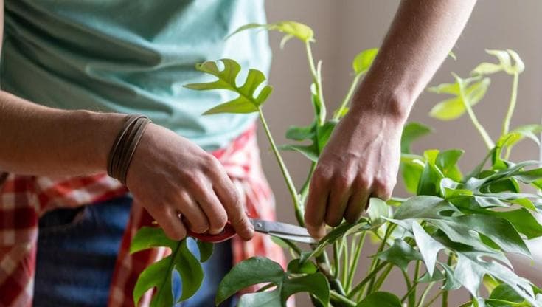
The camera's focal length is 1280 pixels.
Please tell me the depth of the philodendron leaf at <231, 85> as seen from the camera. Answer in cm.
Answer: approximately 142.0 cm
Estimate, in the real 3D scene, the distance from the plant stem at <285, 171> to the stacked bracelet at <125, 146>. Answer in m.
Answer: approximately 0.195 m
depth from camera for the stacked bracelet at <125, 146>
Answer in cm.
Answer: approximately 134.7 cm
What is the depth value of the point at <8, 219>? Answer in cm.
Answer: approximately 167.5 cm
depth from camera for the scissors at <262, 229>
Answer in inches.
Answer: approximately 54.6 in
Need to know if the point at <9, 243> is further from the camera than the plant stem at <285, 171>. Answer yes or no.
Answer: yes
